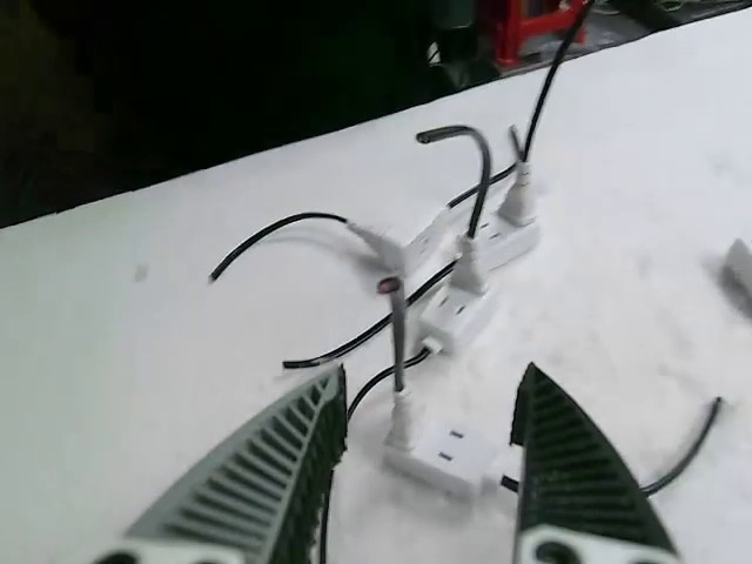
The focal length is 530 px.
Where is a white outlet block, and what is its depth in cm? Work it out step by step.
Pixel: (450, 457)
Endpoints: (427, 482), (452, 425)
Apparent size = √((452 − 427)² + (482 − 425)²) = 62 px
Actual size ≈ 2.7 cm
Distance = focal length × actual size ÷ apparent size = 530 × 2.7 ÷ 62 = 23.1 cm
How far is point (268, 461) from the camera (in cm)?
9.8
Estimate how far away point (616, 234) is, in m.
0.299
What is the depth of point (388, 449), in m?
0.244
